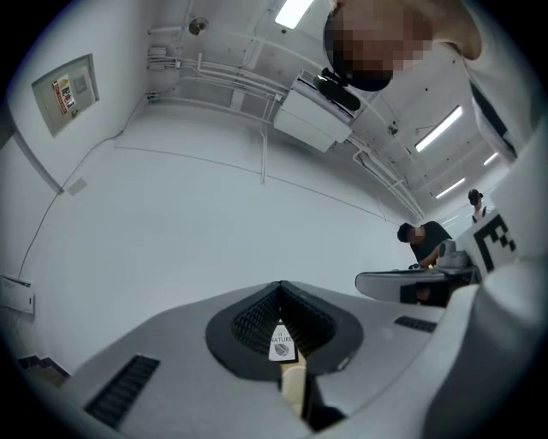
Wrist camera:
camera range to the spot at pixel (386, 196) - 280 centimeters
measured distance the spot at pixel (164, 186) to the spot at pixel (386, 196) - 431 centimeters
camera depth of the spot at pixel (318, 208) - 137 centimeters
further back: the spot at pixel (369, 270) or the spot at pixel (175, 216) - The spot at pixel (369, 270)
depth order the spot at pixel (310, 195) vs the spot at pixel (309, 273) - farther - The spot at pixel (310, 195)
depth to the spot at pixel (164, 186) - 79 centimeters
